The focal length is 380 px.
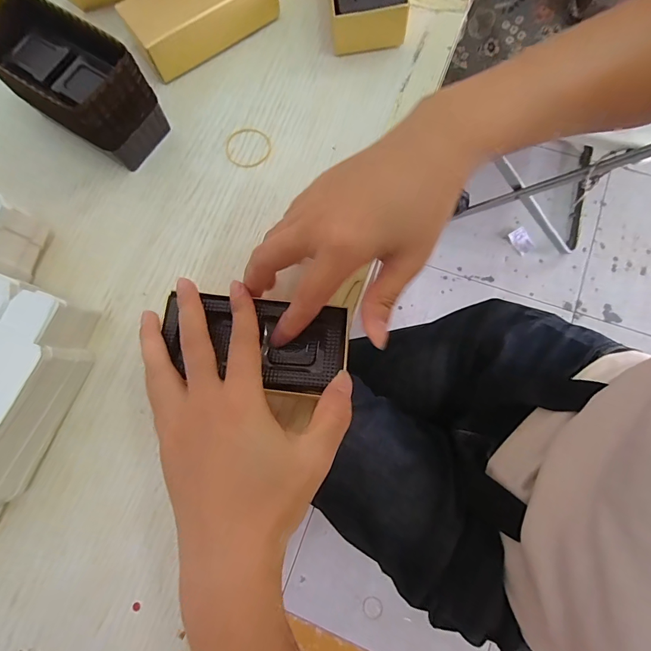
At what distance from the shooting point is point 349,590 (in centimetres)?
87.1

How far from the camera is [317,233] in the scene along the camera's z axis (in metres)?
0.195

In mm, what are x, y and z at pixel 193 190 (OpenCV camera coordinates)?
(-100, -102, 286)

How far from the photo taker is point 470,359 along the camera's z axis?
39.5 centimetres

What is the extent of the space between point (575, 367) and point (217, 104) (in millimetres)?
394

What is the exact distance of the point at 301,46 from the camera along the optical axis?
0.315 meters

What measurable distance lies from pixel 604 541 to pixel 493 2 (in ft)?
2.153

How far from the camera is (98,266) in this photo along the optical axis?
0.909 ft

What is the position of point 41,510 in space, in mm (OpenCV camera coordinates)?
(-183, 119, 240)

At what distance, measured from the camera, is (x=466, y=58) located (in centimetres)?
57.6

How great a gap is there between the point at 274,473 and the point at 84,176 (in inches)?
10.88

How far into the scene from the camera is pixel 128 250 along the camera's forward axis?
0.279m

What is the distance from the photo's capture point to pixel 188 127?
30.1cm

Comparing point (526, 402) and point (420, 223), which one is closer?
point (420, 223)

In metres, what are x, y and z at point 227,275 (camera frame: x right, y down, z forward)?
(-0.070, -0.036, 0.270)

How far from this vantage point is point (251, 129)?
298mm

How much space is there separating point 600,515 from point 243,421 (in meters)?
0.234

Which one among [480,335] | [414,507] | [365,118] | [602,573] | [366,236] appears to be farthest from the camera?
[480,335]

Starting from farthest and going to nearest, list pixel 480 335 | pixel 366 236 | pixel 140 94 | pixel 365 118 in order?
1. pixel 480 335
2. pixel 365 118
3. pixel 140 94
4. pixel 366 236

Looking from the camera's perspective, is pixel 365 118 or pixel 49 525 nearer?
pixel 49 525

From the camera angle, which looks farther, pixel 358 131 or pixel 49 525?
pixel 358 131

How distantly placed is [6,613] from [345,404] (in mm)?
249

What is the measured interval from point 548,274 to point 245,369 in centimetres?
103.0
